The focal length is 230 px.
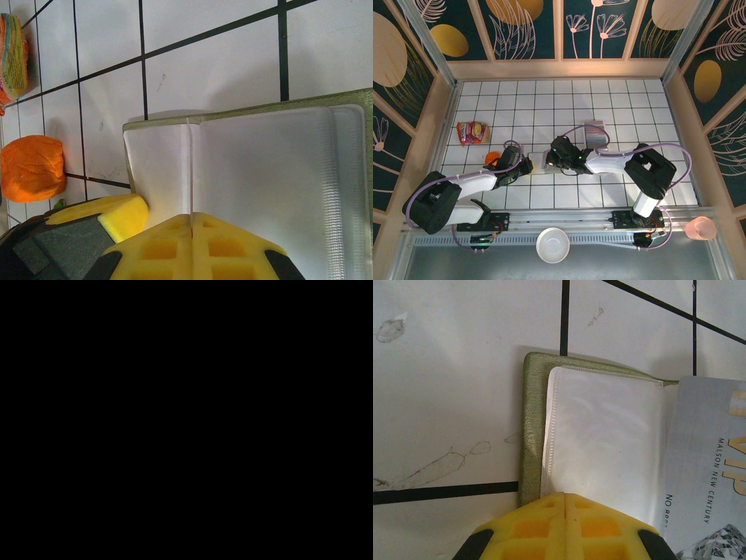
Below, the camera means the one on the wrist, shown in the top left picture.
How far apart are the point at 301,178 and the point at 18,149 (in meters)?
0.259

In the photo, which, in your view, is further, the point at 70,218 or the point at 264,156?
the point at 70,218

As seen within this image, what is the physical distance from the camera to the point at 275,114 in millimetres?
104

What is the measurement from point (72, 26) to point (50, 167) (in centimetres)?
14.9

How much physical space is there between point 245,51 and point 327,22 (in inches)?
1.49

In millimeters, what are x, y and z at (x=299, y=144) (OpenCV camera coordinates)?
(48, 1, 98)

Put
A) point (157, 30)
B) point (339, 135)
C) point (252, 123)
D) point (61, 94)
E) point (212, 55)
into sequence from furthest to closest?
point (61, 94) > point (157, 30) > point (212, 55) > point (252, 123) > point (339, 135)

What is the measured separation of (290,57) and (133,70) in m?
0.115

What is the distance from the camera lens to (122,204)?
154 millimetres

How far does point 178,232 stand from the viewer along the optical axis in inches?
2.97

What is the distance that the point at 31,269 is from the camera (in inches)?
5.00

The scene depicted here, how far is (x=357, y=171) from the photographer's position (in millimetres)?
87

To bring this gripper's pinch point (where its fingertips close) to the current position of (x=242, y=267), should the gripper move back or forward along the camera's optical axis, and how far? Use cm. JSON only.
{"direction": "back", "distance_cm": 3.5}

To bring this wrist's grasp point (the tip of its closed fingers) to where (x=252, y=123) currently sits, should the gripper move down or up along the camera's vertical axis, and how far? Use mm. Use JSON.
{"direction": "up", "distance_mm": 43}

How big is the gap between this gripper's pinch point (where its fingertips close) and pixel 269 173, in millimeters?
43

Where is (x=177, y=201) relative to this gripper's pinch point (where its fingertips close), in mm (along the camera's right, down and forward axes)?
(-8, 5, 61)

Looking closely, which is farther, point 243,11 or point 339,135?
point 243,11

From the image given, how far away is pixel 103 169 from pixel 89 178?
0.095ft

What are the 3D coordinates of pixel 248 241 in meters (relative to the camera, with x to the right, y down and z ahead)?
(0.019, 0.029, 0.068)

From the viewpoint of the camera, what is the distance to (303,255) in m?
0.100

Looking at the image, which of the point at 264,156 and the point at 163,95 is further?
the point at 163,95

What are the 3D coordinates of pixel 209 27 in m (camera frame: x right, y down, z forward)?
(0.013, -0.067, 0.134)

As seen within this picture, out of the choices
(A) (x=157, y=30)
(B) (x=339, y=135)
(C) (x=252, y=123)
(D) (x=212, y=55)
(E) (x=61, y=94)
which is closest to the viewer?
(B) (x=339, y=135)

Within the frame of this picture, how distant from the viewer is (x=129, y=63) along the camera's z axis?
0.181 metres

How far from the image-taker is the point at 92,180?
229 mm

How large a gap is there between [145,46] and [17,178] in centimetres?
18.6

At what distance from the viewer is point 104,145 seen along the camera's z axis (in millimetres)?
211
